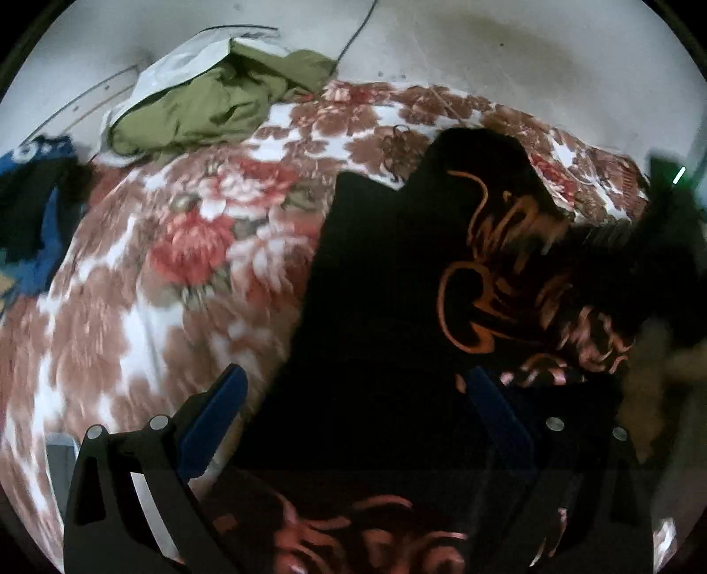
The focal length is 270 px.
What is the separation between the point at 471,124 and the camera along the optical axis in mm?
517

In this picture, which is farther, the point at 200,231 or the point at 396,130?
the point at 396,130

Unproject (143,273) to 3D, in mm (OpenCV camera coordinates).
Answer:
(-284, -24, 271)

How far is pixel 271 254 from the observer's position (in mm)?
309

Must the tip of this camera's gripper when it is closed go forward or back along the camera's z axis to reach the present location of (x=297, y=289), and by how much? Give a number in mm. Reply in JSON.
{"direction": "forward", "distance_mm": 158}

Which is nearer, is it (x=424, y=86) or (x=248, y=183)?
(x=248, y=183)

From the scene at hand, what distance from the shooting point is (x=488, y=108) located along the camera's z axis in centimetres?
51.7

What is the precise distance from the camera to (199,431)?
70 millimetres

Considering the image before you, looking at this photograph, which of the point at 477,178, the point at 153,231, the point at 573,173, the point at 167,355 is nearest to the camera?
the point at 167,355

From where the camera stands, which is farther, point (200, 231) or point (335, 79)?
point (335, 79)

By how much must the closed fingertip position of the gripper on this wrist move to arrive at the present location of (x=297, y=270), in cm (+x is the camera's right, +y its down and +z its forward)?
(-7.0, -5.9, 17.1)

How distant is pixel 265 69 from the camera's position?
0.440 m

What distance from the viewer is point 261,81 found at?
46.7 cm

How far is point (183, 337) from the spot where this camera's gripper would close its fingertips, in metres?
0.214

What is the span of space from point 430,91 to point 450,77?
0.275ft

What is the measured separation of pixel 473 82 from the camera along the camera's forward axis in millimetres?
516

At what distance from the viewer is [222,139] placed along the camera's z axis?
434 mm

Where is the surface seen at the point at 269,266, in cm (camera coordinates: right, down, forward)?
(-10.4, -3.1, 30.0)

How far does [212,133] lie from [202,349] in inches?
17.27

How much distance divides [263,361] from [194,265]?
15.8 cm

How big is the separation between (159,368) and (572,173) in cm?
89.6

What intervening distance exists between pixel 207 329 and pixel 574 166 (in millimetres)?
872

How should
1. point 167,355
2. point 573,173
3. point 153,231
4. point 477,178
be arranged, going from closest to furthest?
point 167,355, point 153,231, point 477,178, point 573,173

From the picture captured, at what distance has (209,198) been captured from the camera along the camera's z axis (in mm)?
353

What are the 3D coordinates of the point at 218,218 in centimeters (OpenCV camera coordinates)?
(-19.7, -10.4, 33.1)

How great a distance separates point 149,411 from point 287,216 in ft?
0.950

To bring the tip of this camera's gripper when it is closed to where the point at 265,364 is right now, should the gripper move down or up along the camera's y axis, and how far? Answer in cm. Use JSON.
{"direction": "down", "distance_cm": 3.4}
